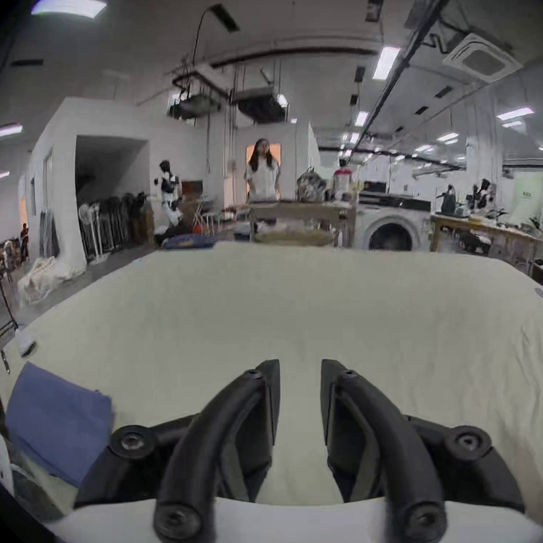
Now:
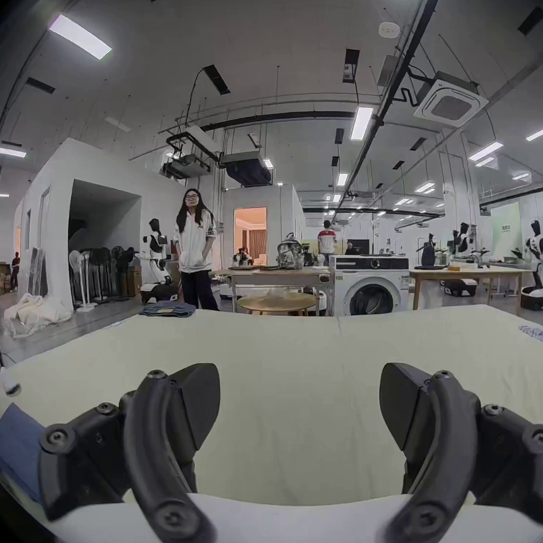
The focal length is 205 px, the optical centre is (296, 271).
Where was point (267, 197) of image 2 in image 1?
[281, 134]
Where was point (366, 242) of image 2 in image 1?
[382, 185]
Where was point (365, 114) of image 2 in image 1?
[390, 55]
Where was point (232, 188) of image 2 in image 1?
[244, 125]
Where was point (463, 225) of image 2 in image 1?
[484, 181]
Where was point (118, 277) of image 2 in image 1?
[130, 224]
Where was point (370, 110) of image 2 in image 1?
[395, 51]
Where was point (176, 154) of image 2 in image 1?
[183, 95]
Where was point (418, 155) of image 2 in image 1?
[443, 103]
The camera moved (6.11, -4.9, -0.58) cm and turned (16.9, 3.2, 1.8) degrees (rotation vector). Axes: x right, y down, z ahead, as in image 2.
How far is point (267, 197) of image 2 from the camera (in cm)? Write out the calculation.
Same point in image 1: (281, 134)
Lens distortion: too large to triangulate
Depth by eye ≈ 640.0 cm
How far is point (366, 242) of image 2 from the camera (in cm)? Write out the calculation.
Same point in image 1: (382, 185)
Lens distortion: too large to triangulate
Depth by eye ≈ 793.5 cm
